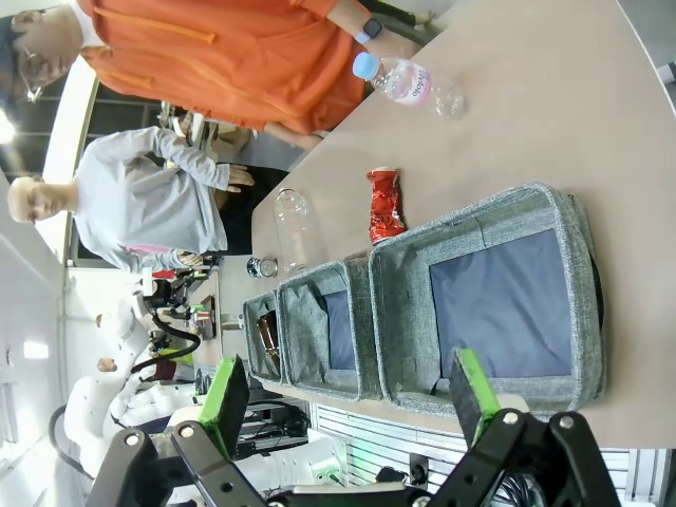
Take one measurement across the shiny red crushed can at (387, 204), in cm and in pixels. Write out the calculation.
Physical size ≈ 4.6 cm
Edges: (371, 207), (400, 202)
Size in pixels = √((400 − 371)² + (207 − 202)²) = 29 px
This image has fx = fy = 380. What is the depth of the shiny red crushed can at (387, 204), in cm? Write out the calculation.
Distance from the camera = focal length × physical size ÷ size in pixels = 380 × 4.6 ÷ 29 = 60.3 cm
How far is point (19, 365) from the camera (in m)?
2.672
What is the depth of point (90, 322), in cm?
468.7
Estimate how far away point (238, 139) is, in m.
4.107
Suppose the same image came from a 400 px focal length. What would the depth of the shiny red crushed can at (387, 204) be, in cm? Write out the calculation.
Distance from the camera = focal length × physical size ÷ size in pixels = 400 × 4.6 ÷ 29 = 63.4 cm
